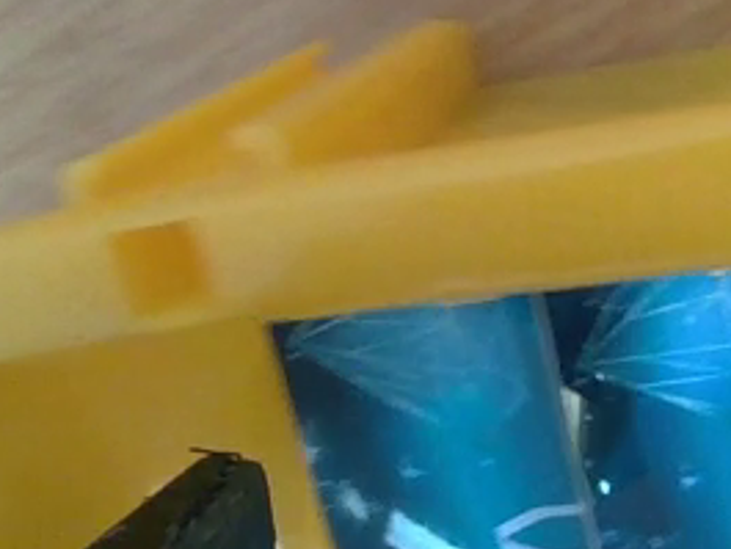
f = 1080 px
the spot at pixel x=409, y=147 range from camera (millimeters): 113
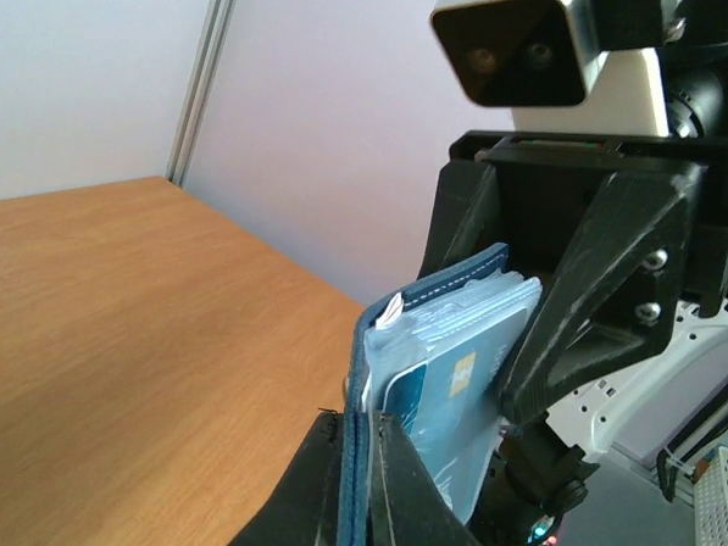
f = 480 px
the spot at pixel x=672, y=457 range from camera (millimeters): 739
